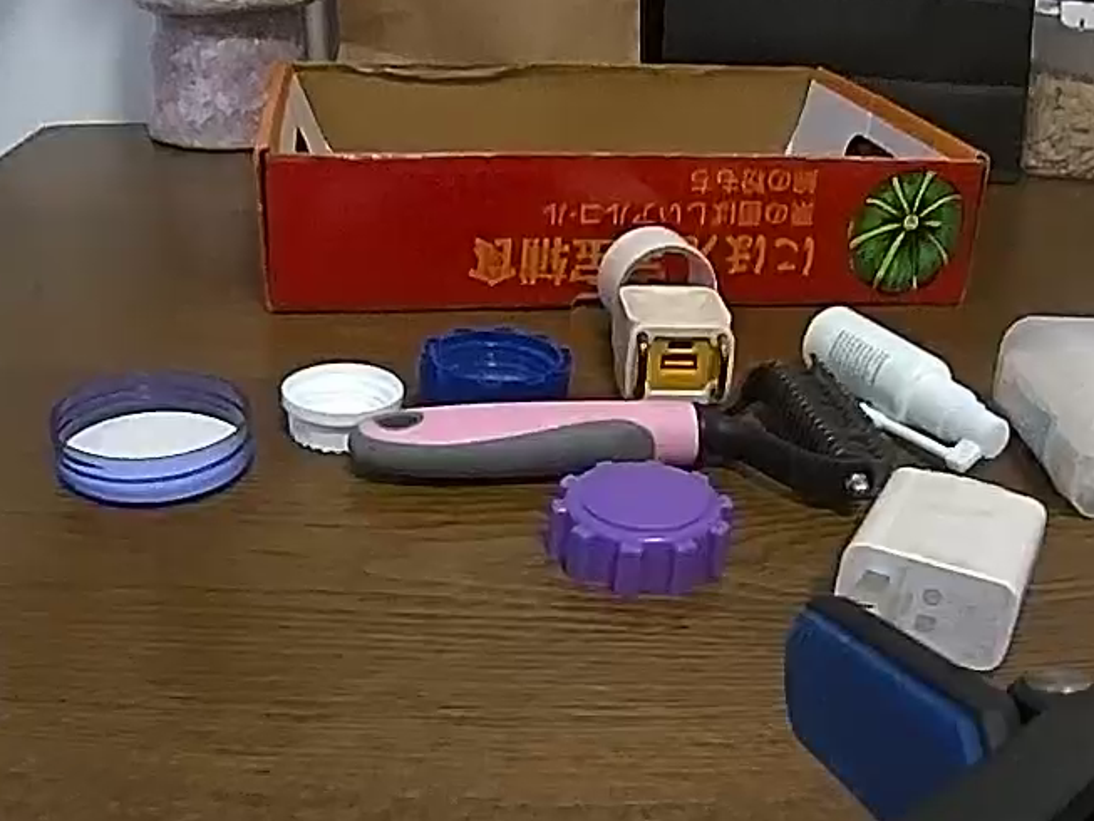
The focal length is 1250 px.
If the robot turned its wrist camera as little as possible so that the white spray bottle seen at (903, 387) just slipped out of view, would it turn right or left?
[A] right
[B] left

[B]

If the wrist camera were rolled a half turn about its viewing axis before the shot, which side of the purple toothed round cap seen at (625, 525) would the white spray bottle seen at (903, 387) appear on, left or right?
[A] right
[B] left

[B]

